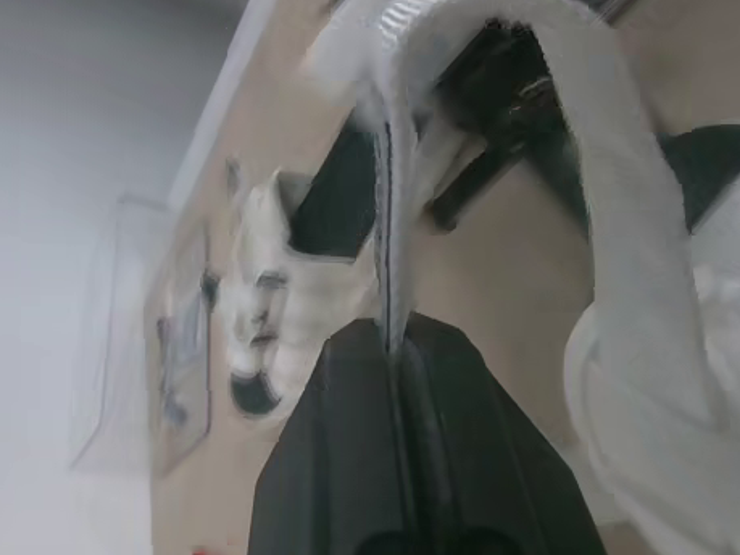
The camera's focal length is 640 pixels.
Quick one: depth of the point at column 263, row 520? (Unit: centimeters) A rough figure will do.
6

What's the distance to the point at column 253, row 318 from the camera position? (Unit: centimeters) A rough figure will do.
35

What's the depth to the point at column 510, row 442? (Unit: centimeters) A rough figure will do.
6

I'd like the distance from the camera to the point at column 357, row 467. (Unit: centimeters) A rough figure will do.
6

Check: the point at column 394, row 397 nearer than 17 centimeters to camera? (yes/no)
Yes

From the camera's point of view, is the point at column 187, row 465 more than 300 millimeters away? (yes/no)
Yes

